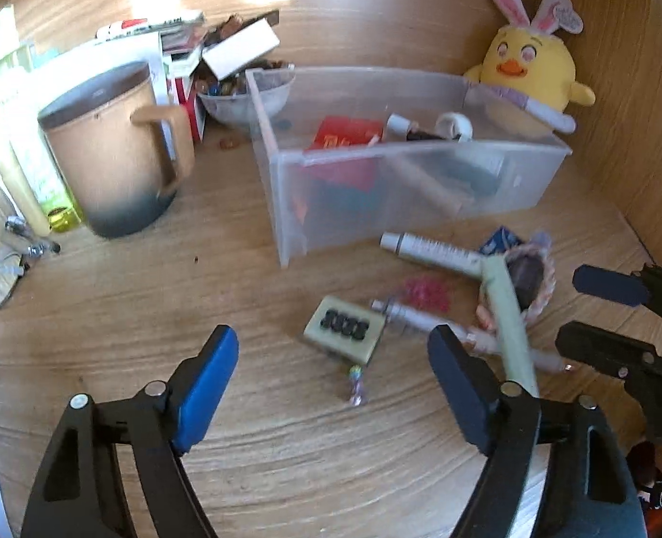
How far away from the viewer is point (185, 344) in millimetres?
144

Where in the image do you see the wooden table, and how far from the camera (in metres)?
(141, 316), 0.151 metres

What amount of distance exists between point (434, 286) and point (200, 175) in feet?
0.696

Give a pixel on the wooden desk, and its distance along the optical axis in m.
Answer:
(269,445), 0.117 m

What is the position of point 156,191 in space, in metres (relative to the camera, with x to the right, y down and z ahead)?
(-0.125, -0.054, 0.178)

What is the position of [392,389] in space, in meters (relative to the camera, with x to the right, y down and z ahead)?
(0.031, 0.061, 0.137)

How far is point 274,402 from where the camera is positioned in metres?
0.131

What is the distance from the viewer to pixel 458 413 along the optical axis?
0.075 m

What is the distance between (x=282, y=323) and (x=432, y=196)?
12.2cm

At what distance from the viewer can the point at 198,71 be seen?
230mm

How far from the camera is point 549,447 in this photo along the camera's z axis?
0.361 feet

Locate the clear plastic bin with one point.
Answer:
[514, 167]

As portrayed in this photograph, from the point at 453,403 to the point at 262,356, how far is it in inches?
3.86

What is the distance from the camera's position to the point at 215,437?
11.7cm

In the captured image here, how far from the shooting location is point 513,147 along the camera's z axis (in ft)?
0.517

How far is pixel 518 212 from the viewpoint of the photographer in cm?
23.1

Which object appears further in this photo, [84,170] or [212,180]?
[212,180]

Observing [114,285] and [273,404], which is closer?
[273,404]

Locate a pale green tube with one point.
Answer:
[508, 316]

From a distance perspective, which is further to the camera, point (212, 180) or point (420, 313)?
point (212, 180)

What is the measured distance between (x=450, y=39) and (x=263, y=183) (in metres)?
0.363
